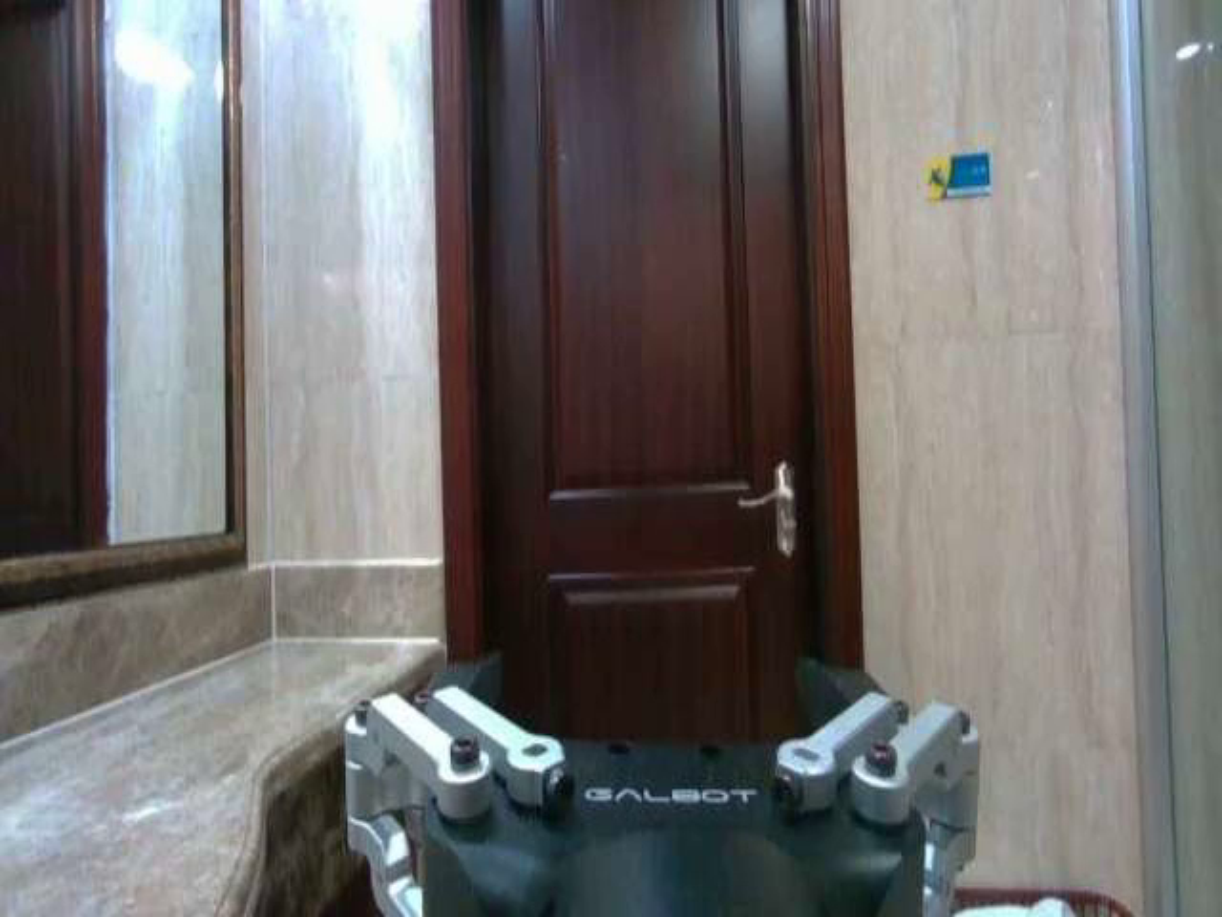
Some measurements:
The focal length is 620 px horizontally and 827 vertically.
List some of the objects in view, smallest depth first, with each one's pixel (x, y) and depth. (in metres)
- blue yellow sign: [953, 176]; 1.229 m
- framed wall mirror: [123, 451]; 1.298 m
- dark brown wooden door: [644, 371]; 1.356 m

